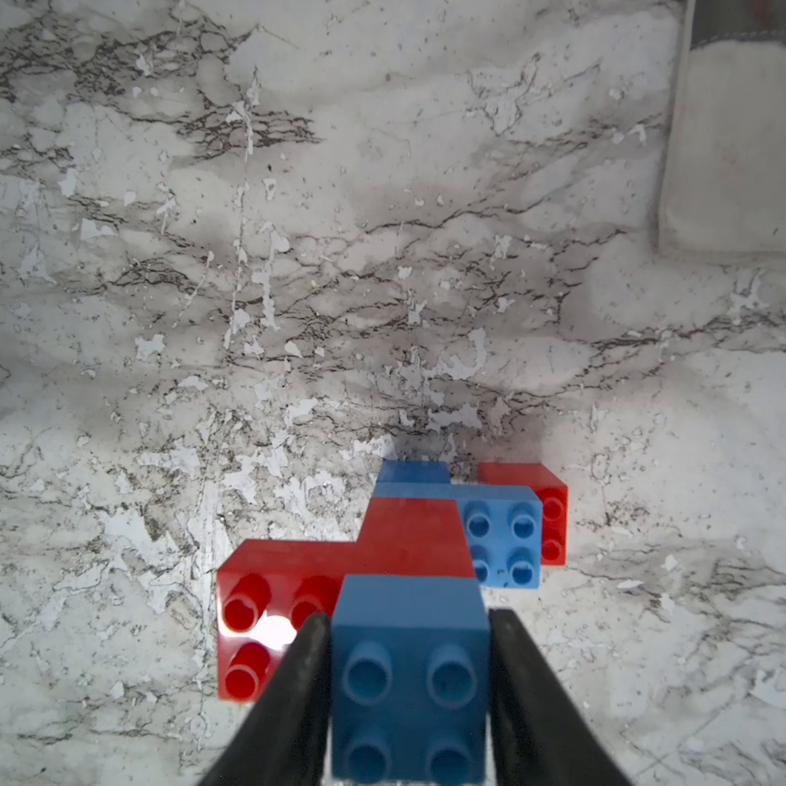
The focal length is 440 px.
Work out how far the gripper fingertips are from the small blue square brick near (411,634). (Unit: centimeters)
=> Estimated at 1.6 centimetres.
